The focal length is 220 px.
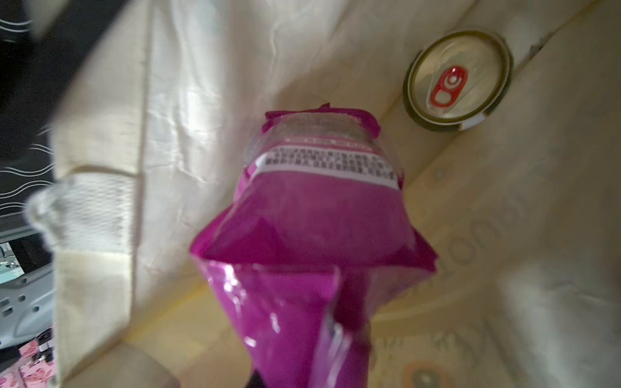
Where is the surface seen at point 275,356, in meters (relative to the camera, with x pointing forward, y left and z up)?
(0.051, 0.006, -0.037)

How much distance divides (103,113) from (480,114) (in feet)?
0.677

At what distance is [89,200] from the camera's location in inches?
3.84

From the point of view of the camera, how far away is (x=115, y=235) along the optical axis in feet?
0.355

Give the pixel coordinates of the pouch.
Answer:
[319,218]

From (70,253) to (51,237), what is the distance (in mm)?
11

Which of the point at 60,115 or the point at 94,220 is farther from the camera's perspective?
the point at 94,220

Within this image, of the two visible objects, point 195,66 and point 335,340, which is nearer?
point 335,340

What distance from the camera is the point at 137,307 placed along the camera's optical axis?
0.437ft

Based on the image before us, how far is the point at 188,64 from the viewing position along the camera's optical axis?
0.090 m

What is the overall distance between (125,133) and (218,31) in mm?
55

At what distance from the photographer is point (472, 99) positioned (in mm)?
142

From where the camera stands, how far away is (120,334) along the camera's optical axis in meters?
0.131

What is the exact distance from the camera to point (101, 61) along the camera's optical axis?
2.98 inches

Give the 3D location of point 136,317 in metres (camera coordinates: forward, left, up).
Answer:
(0.135, 0.101, -0.076)

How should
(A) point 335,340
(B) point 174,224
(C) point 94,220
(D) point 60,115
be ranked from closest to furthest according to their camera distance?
(A) point 335,340
(D) point 60,115
(C) point 94,220
(B) point 174,224

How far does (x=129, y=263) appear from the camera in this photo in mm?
118

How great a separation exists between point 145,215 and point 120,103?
54mm
